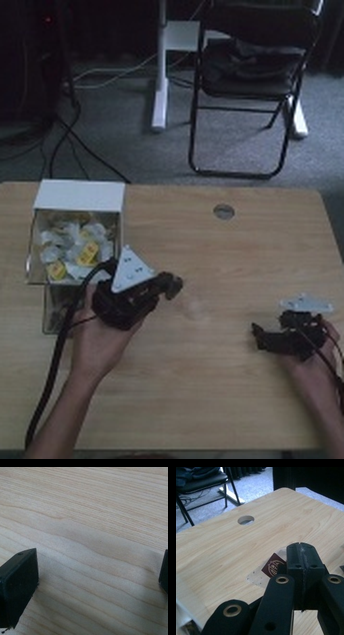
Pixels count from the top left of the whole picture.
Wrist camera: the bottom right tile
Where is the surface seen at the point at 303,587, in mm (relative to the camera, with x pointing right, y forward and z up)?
(24, 80, -20)

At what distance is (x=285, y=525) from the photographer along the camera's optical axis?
0.435m

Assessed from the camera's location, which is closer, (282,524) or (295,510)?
(282,524)

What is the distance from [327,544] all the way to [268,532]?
16.0cm

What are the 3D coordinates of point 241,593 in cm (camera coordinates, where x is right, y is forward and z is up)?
(-3.4, 30.3, -8.2)

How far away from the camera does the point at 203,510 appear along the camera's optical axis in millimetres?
1746

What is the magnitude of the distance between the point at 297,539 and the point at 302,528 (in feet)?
0.163

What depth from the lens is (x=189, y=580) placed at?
1.127 ft

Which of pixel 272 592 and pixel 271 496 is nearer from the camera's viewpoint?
pixel 272 592

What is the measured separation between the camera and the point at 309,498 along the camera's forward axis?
52.8 cm

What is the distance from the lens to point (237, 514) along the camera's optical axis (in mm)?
498

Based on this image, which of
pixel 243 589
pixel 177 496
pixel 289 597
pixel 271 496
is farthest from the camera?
pixel 177 496

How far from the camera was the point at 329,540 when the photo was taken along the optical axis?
374 mm

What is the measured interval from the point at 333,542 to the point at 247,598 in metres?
0.250

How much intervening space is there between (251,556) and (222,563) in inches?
2.64

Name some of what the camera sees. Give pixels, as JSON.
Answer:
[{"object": "small clear packet", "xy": [272, 568]}]

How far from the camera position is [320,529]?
406 mm

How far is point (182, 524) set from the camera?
1.624m
